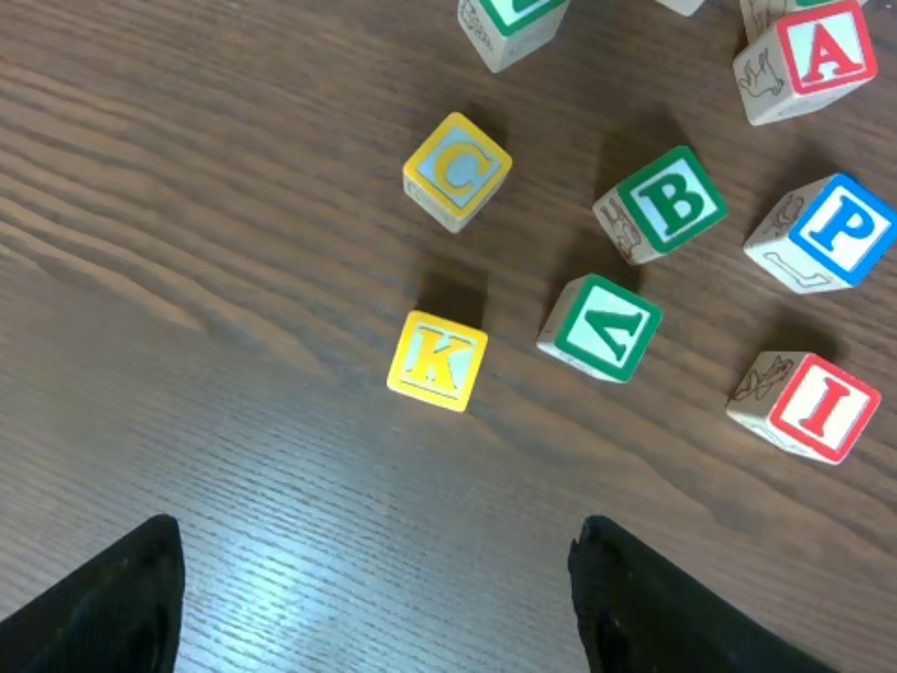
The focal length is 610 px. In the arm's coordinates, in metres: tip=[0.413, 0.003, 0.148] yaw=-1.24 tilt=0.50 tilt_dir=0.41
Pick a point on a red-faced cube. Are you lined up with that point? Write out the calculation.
Red-faced cube: pixel (802, 402)
Where the gripper would land: (386, 434)
Offset right in the image ≈ 0.146 m
Offset up in the image ≈ 0.016 m
Image right, in the arm's axes = (cos(yaw), sin(yaw)) = (cos(-1.24), sin(-1.24)) = (0.325, -0.946)
Image up, in the arm's axes = (-sin(yaw), cos(yaw)) = (0.946, 0.325)
Move = offset right * image right + offset up * image up = 0.146 * (0.325, -0.946) + 0.016 * (0.946, 0.325) = (0.063, -0.133) m
Target = tip + move = (0.413, 0.003) + (0.063, -0.133) = (0.476, -0.130) m
Distance to move = sqrt(0.063^2 + (-0.133)^2) = 0.147 m
Lined up (within 0.02 m)? 0.147 >= 0.02, so no
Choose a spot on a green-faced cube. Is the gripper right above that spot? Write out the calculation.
Green-faced cube: pixel (660, 208)
Where the gripper would land: (386, 434)
Offset right in the image ≈ 0.098 m
Offset up in the image ≈ 0.085 m
Image right, in the arm's axes = (cos(yaw), sin(yaw)) = (cos(-1.24), sin(-1.24)) = (0.325, -0.946)
Image up, in the arm's axes = (-sin(yaw), cos(yaw)) = (0.946, 0.325)
Move = offset right * image right + offset up * image up = 0.098 * (0.325, -0.946) + 0.085 * (0.946, 0.325) = (0.112, -0.065) m
Target = tip + move = (0.413, 0.003) + (0.112, -0.065) = (0.525, -0.062) m
Distance to move = sqrt(0.112^2 + (-0.065)^2) = 0.129 m
Lined up (within 0.02 m)? 0.129 >= 0.02, so no
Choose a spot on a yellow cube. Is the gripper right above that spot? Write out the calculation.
Yellow cube: pixel (456, 169)
Where the gripper would land: (386, 434)
Offset right in the image ≈ 0.026 m
Offset up in the image ≈ 0.100 m
Image right, in the arm's axes = (cos(yaw), sin(yaw)) = (cos(-1.24), sin(-1.24)) = (0.325, -0.946)
Image up, in the arm's axes = (-sin(yaw), cos(yaw)) = (0.946, 0.325)
Move = offset right * image right + offset up * image up = 0.026 * (0.325, -0.946) + 0.100 * (0.946, 0.325) = (0.103, 0.008) m
Target = tip + move = (0.413, 0.003) + (0.103, 0.008) = (0.516, 0.011) m
Distance to move = sqrt(0.103^2 + 0.008^2) = 0.103 m
Lined up (within 0.02 m)? 0.103 >= 0.02, so no
